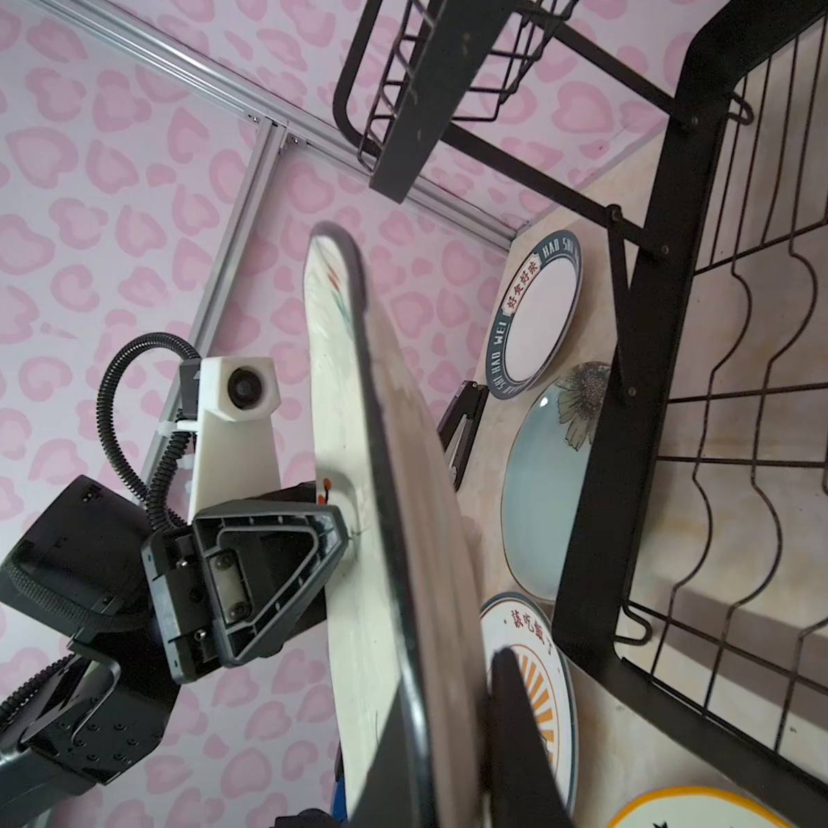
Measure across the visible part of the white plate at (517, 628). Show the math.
Physical size ≈ 15.7 cm
Edges: (498, 595), (575, 786)
Size in the image = sqrt((575 - 498)^2 + (786 - 595)^2) = 206 px
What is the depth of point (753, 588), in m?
0.25
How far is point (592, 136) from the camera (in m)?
0.55
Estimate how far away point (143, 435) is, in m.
0.66
